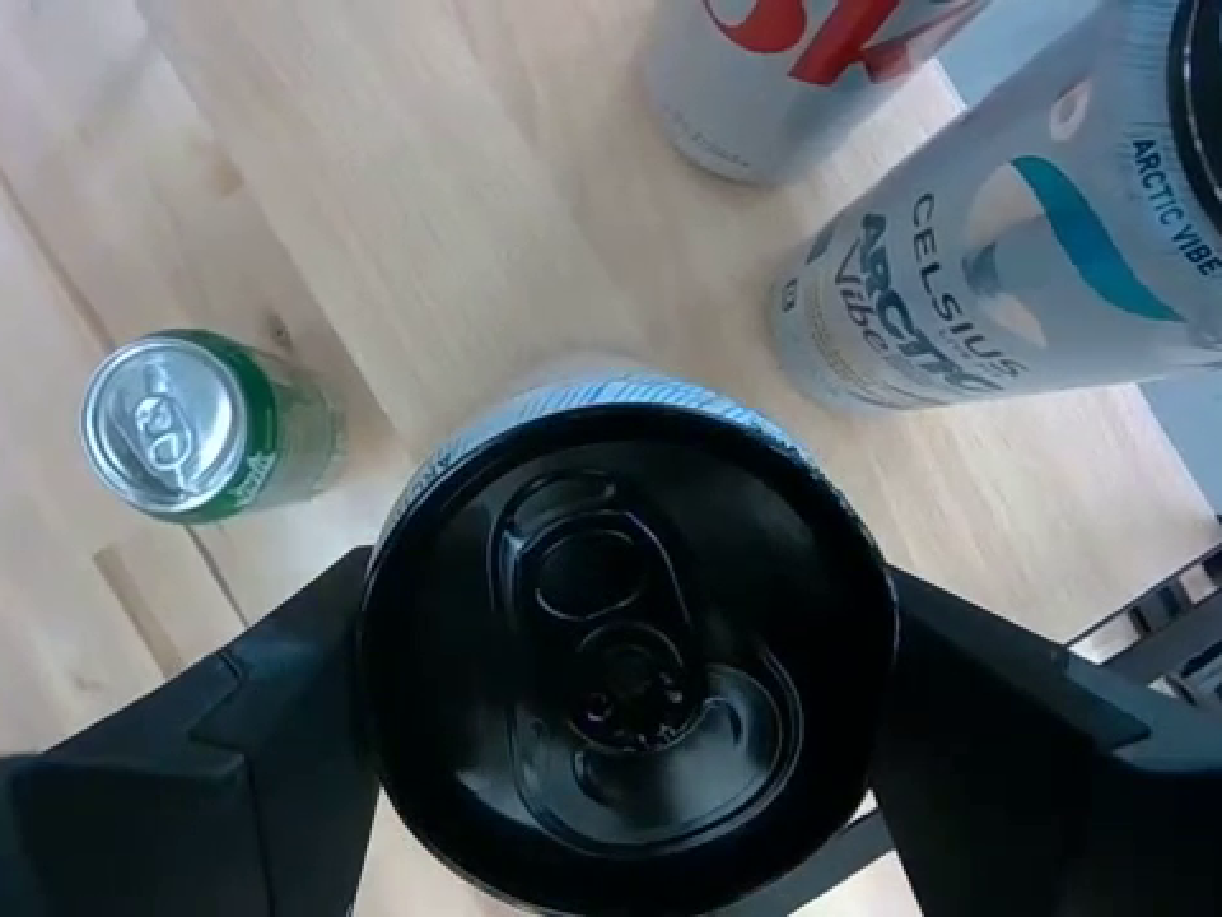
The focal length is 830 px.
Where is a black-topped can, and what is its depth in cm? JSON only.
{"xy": [627, 632], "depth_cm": 8.1}
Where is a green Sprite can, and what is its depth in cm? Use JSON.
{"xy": [210, 424], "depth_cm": 26.3}
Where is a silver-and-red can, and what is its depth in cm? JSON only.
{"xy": [775, 72], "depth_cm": 17.7}
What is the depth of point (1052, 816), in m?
0.064
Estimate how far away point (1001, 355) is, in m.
0.141
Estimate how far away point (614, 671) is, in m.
0.082
